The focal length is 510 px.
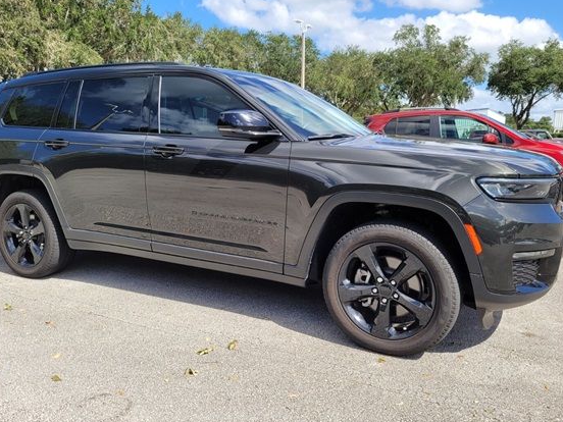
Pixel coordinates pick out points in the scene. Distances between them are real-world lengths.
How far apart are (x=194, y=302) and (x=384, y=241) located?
1749mm

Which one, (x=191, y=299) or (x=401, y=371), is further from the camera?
(x=191, y=299)

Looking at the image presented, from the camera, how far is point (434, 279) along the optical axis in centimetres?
308

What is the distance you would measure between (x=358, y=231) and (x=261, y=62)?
138 ft

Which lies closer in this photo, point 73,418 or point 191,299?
point 73,418

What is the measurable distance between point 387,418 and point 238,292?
2.05m

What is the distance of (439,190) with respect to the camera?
9.81 ft

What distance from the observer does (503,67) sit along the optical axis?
42.0m

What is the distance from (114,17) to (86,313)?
26656 millimetres

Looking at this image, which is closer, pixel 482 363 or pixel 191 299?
pixel 482 363

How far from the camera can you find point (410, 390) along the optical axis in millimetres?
2873

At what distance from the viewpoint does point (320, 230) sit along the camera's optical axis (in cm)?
334

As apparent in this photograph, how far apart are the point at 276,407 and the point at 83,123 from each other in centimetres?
289

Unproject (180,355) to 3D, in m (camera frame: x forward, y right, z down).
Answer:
(3.23, -0.64, 0.92)

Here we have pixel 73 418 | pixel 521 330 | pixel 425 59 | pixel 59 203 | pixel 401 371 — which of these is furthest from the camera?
pixel 425 59

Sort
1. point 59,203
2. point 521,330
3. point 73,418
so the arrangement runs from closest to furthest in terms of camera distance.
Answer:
point 73,418 < point 521,330 < point 59,203

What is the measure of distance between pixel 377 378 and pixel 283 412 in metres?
0.66

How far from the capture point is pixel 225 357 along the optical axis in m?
3.22

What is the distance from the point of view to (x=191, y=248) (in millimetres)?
3835

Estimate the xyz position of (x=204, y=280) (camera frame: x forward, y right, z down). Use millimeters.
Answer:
(4672, -707, 640)

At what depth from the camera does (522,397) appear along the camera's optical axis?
2827mm

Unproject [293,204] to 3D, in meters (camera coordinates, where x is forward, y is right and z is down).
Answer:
(3.38, 0.08, -0.04)

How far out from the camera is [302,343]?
345 centimetres
